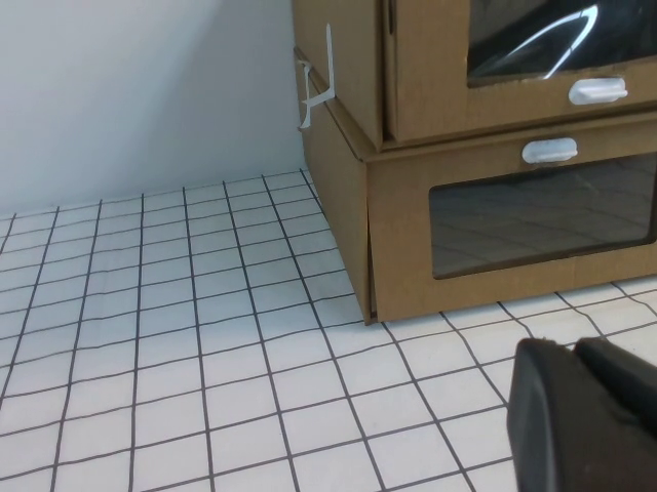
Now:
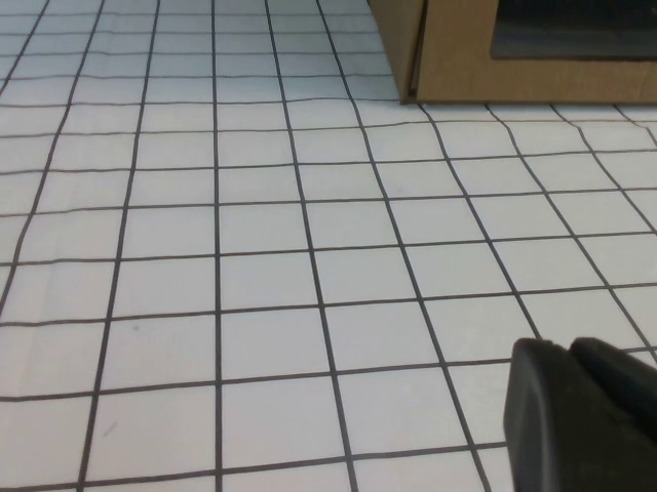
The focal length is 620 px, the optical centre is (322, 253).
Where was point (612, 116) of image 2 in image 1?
[555, 305]
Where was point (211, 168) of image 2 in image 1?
[203, 432]
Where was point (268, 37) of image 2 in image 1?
[241, 271]
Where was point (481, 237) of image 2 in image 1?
[456, 467]
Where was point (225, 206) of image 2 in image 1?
[219, 476]
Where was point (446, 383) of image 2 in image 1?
out of view
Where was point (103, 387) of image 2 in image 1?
out of view
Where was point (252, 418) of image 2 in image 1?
out of view
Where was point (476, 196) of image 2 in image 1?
[445, 419]
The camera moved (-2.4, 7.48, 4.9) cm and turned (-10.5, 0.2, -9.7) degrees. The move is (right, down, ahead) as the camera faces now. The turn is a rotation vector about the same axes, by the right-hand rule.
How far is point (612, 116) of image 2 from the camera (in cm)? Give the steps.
Match in image 1: (555, 305)
Lens distortion: small
Without the rotation = (555, 305) rotated by (10.5, -0.2, 9.7) degrees = (549, 230)
Disparity in y = 230 - 116 = 114 px
Pixels from centre = 230 - 253 = -23 px
Depth = (focal length * move down - pixels from centre * move ahead) / disparity = (620 * 7.48 - (-23) * 4.9) / 114 = (4637.6 - (-112.7)) / 114 = 4750.3 / 114 = 41.7 cm
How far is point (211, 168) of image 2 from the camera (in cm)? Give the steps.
Match in image 1: (203, 432)
Lens distortion: small
Without the rotation = (203, 432) rotated by (10.5, -0.2, 9.7) degrees = (186, 293)
Disparity in y = 293 - 168 = 125 px
Pixels from centre = 293 - 253 = 40 px
Depth = (focal length * move down - pixels from centre * move ahead) / disparity = (620 * 7.48 - 40 * 4.9) / 125 = (4637.6 - 196) / 125 = 4441.6 / 125 = 35.5 cm
